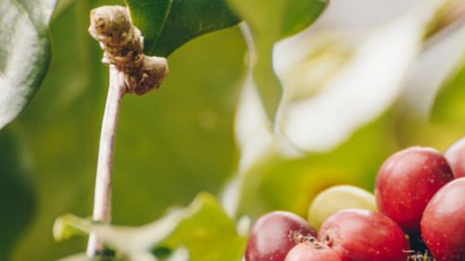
I'm curious how wide the thin twig seen at (106,157) is. Measure in inches.

0.1

If I'm looking through this camera, how far away is the green leaf seen at (173,234)? Measure in inches.

8.4

So how far away from us is the thin twig seen at (106,157) in this picture? Measure in inches.

9.0

